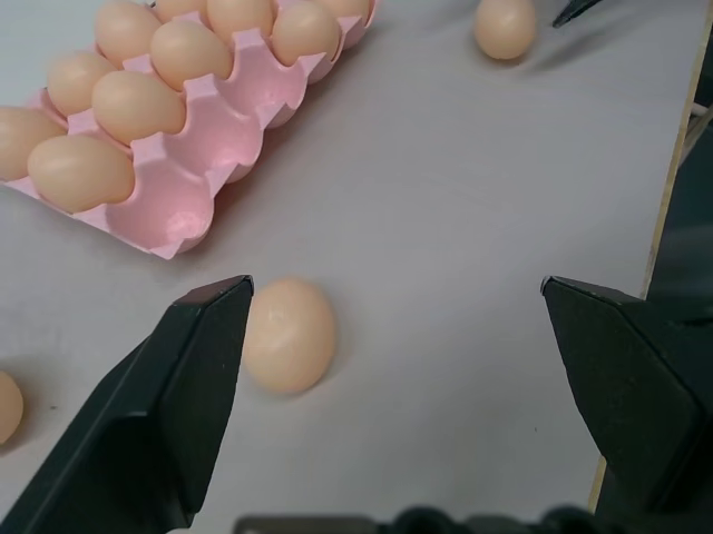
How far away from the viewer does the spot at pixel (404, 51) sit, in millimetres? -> 289mm
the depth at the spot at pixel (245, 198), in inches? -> 9.2in
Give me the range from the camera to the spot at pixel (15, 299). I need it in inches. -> 8.3in
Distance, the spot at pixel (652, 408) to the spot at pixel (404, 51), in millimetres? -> 278mm
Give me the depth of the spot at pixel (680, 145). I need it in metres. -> 0.247m
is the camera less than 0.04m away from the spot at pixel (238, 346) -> No
